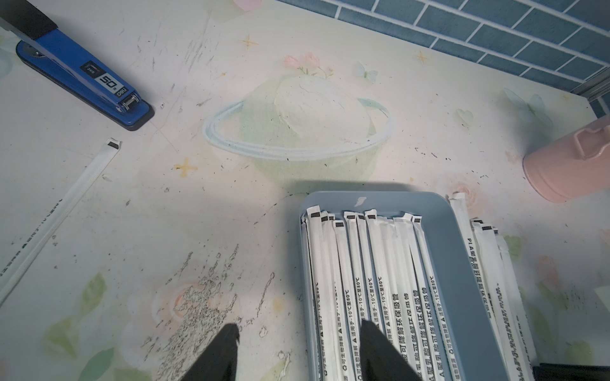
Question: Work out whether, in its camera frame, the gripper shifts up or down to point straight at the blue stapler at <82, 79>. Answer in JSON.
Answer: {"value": "up"}

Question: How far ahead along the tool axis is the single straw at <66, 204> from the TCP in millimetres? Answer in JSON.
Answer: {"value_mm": 118}

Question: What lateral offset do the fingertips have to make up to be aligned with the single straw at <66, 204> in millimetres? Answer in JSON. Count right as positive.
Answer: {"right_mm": -220}

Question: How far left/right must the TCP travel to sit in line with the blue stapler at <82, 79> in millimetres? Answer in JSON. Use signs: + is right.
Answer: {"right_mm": -208}

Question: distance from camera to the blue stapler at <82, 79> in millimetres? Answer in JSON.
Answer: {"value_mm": 206}

